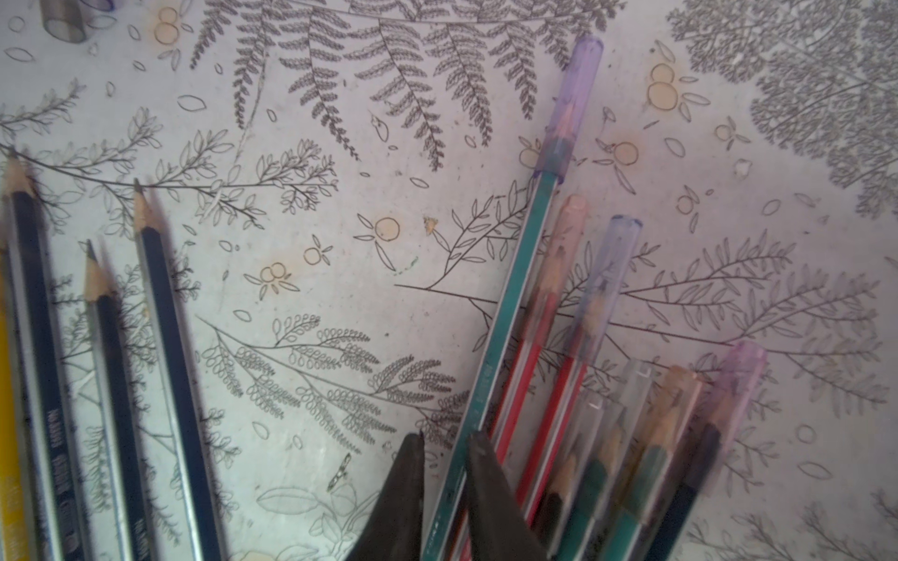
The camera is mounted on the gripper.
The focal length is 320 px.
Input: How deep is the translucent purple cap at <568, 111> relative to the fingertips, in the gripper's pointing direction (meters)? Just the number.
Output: 0.061
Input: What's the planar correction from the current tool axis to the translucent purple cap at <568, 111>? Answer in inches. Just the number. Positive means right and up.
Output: (+1.7, +3.4)
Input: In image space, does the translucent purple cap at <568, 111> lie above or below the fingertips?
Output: above
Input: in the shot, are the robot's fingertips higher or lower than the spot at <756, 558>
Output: higher
